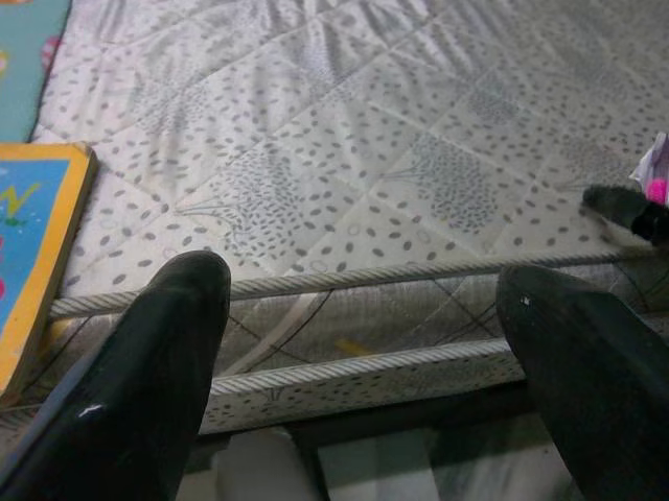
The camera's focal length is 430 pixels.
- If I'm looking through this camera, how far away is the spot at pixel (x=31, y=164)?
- Roughly 29.4 cm
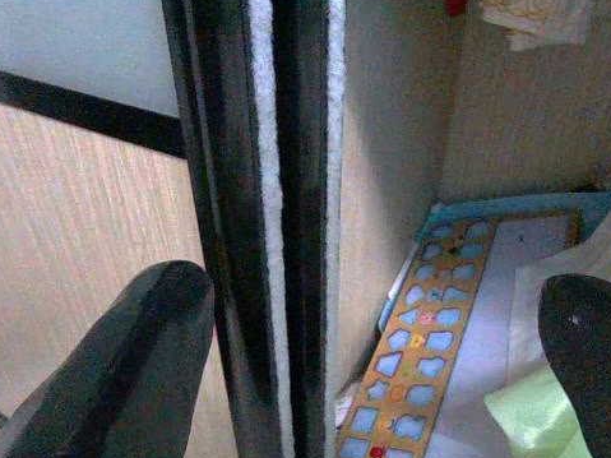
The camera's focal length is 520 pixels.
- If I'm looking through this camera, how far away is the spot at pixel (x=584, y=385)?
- Roughly 8.3 cm
